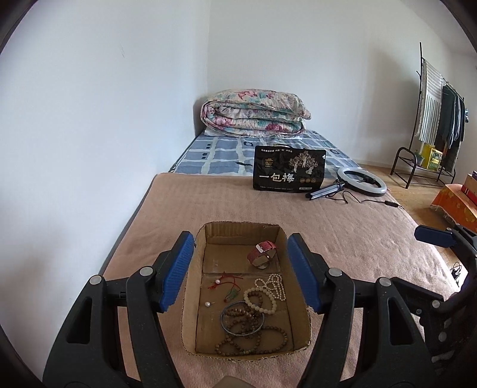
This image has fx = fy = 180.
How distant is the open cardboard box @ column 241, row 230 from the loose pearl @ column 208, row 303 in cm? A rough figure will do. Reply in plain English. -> I'd say 17 cm.
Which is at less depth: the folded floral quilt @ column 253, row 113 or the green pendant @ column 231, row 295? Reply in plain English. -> Going with the green pendant.
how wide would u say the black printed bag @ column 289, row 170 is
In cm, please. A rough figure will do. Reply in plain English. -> About 15 cm.
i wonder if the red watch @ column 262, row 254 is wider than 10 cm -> No
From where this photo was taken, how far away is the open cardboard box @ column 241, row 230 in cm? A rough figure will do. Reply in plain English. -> Maybe 38 cm.
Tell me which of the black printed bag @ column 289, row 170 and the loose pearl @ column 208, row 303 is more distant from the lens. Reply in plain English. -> That would be the black printed bag.
